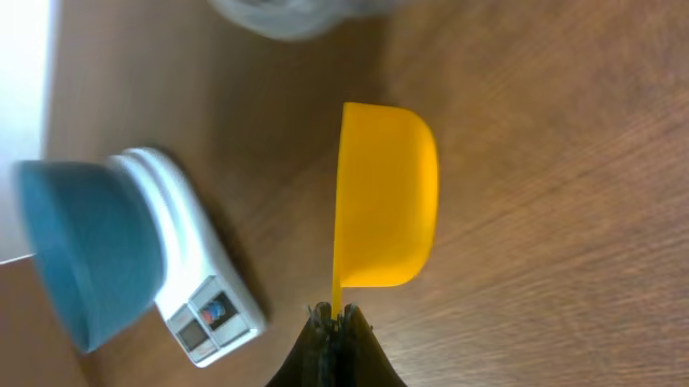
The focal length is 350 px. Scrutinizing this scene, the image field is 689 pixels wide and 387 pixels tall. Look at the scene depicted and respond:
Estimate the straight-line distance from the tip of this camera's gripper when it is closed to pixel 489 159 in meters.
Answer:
0.104

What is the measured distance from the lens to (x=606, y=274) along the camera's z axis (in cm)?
13.8

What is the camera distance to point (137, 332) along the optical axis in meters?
0.523

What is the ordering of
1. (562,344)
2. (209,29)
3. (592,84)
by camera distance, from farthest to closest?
(209,29) > (562,344) > (592,84)

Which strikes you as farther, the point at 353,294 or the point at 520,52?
the point at 353,294

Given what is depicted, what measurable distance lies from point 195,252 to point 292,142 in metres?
0.143

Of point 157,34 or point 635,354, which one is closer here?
point 635,354

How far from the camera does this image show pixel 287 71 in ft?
0.726

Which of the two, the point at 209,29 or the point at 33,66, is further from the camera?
the point at 33,66

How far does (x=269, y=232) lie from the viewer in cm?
26.8

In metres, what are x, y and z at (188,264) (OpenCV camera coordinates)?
(-0.137, 0.065, 0.313)

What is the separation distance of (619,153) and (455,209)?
0.222 feet

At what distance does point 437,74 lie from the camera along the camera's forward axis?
163 mm

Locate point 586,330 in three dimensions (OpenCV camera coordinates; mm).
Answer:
(104, 58, 147)

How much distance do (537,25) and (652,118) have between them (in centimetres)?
5.3

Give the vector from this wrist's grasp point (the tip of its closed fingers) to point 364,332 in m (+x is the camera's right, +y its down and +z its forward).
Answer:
(0.005, -0.005, -0.021)

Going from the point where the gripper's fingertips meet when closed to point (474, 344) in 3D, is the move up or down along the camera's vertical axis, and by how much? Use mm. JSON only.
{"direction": "down", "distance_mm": 44}

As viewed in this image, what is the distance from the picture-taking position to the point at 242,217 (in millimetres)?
285

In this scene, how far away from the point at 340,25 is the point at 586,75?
0.394 feet

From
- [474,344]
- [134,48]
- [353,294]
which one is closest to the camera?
[474,344]

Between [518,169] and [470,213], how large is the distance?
1.18 inches

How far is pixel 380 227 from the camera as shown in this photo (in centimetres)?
8.4

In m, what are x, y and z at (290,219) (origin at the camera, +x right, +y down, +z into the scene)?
(-0.037, 0.019, 0.249)

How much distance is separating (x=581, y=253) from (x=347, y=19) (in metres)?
0.158

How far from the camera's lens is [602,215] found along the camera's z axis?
0.135m

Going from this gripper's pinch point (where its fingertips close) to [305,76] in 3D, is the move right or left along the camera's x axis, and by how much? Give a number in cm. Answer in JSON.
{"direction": "left", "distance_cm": 2.2}

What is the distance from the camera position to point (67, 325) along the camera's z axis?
326mm
